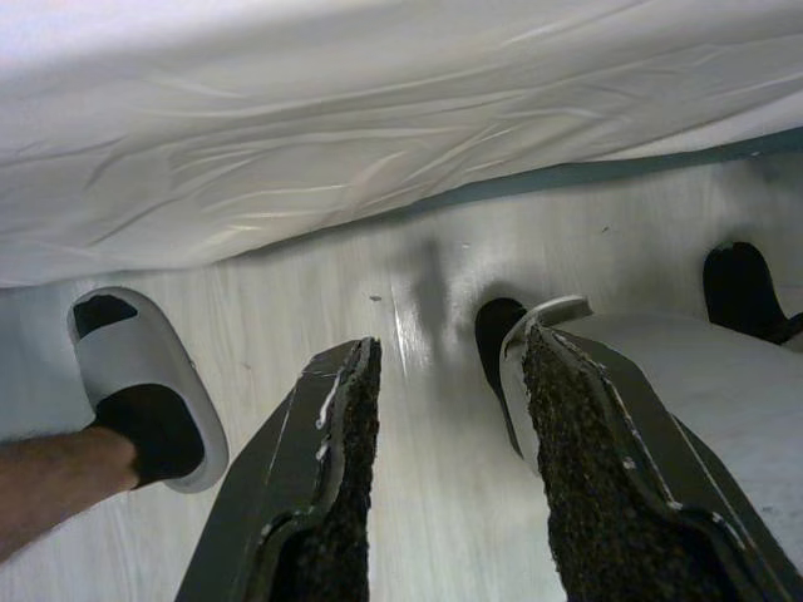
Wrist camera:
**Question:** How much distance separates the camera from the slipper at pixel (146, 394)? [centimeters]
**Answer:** 54.8

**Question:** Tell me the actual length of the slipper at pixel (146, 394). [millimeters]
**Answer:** 248

